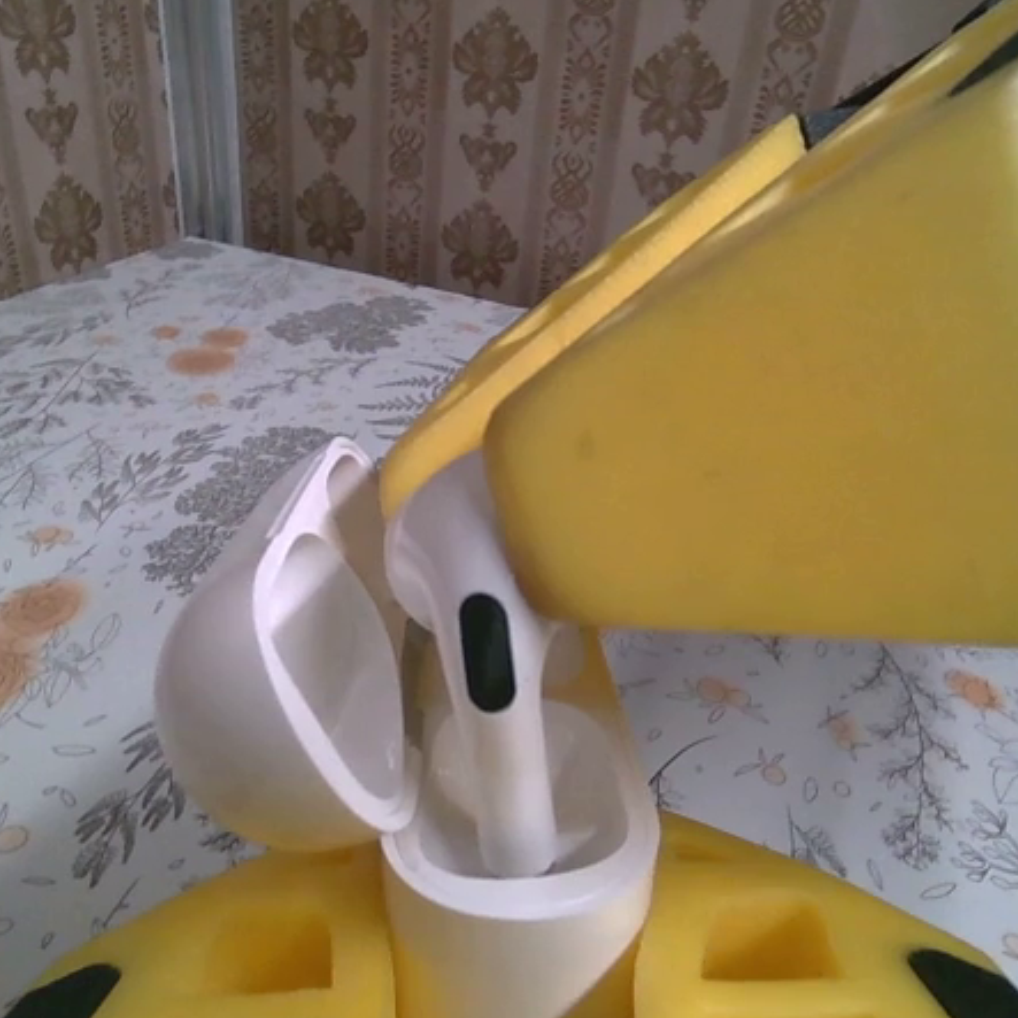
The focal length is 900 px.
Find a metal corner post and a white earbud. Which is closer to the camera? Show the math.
Metal corner post: pixel (201, 116), depth ≈ 75.3 cm
White earbud: pixel (488, 656), depth ≈ 6.0 cm
Depths: 6.0 < 75.3
Closer to the camera: white earbud
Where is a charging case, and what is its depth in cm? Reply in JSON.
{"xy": [513, 945], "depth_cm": 6.0}
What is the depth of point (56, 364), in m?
0.524
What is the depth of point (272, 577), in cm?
6.4
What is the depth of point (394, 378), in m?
0.550
